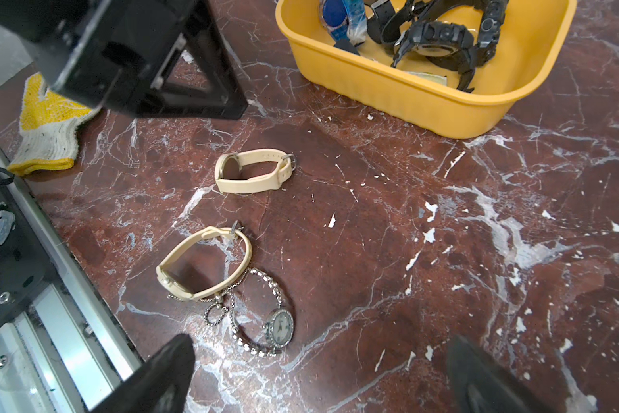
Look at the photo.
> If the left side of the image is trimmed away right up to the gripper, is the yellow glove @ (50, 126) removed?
yes
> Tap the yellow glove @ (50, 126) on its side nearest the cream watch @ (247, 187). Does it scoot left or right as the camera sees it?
left
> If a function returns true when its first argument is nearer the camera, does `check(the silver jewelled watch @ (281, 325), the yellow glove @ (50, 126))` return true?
yes
